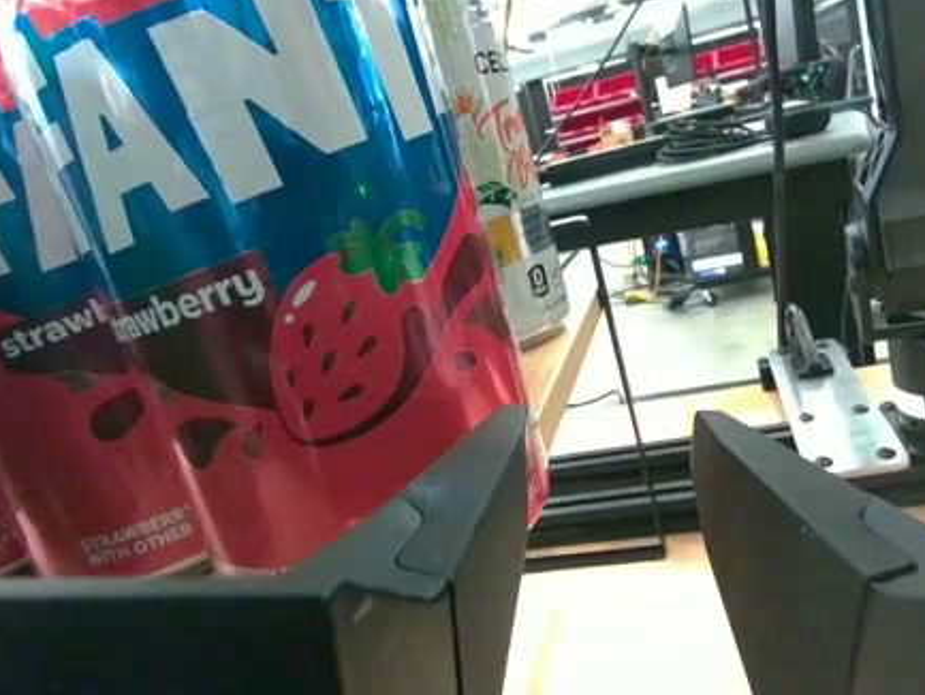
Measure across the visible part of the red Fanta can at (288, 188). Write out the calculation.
Physical size ≈ 6.6 cm
Opposite edges: (101, 266), (447, 123)
Apparent size = √((447 − 101)² + (266 − 123)²) = 374 px
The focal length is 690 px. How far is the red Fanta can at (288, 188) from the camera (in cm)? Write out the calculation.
Depth = focal length × physical size / apparent size = 690 × 6.6 / 374 = 12.2 cm
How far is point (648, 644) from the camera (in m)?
0.296
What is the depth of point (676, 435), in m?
0.448
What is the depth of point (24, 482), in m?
0.141
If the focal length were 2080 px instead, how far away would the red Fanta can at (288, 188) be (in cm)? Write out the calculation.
Depth = focal length × physical size / apparent size = 2080 × 6.6 / 374 = 36.7 cm
